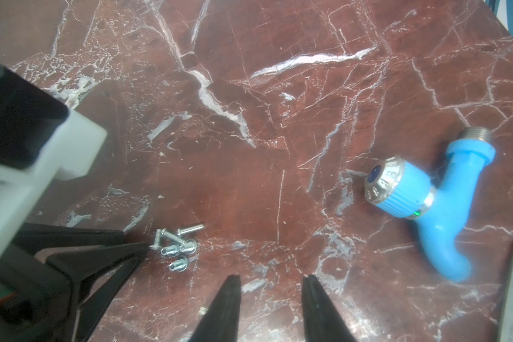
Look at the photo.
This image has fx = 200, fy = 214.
Find: distance between gripper tips and the blue tap fitting at (402, 191). [cm] A rough figure will do. Answer in JSON. -> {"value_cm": 11}
